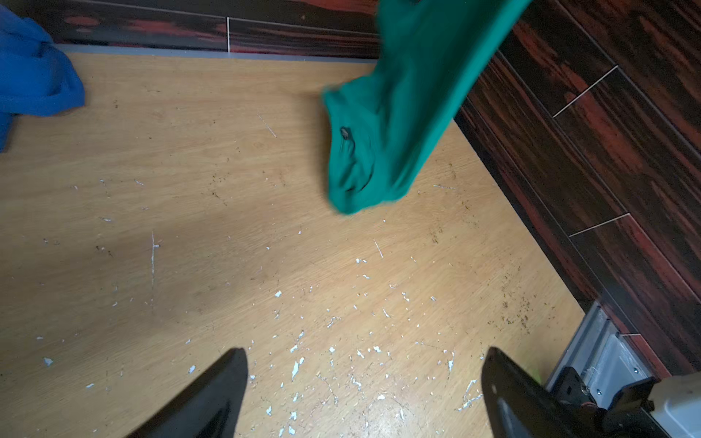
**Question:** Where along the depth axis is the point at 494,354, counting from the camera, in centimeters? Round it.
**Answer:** About 9 cm

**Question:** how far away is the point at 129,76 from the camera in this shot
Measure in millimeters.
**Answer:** About 344 mm

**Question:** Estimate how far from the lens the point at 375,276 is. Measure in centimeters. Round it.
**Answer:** About 37 cm

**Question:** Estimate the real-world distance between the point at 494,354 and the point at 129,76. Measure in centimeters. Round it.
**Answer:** About 50 cm

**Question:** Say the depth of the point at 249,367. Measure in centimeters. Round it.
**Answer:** About 26 cm

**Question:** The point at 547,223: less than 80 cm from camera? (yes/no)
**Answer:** Yes

